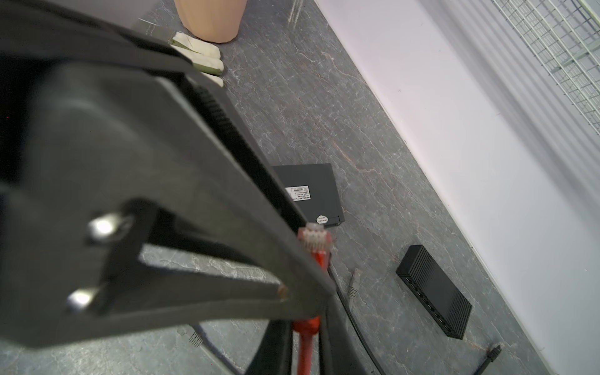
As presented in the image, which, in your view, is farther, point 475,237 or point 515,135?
point 475,237

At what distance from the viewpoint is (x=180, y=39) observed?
1.217 feet

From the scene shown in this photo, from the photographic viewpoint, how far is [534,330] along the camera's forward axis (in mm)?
465

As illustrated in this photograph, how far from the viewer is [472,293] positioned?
0.435 meters

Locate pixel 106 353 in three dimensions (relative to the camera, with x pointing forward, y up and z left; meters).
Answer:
(0.222, -0.171, 0.207)

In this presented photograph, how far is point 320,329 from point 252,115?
0.365m

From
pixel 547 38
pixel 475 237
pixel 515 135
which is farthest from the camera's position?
pixel 475 237

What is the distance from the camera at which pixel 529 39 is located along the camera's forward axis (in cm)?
33.5

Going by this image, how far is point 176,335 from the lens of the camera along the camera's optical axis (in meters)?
0.246

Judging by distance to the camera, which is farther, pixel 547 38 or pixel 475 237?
pixel 475 237

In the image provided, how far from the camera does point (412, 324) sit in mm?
361

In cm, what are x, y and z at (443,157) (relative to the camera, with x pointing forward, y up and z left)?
(49.0, 5.0, -32.5)

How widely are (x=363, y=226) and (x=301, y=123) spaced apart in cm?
22.1

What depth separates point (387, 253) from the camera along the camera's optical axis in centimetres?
39.1

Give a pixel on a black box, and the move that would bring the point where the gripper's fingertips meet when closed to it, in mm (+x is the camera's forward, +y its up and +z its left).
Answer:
(312, 191), offset (254, 33, -16)

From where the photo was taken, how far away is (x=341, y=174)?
1.358 ft

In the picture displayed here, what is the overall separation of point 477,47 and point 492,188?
0.262 m

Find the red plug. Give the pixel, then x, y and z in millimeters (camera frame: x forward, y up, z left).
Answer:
(313,240), at (74, -20, -4)

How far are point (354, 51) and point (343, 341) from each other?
0.625 meters
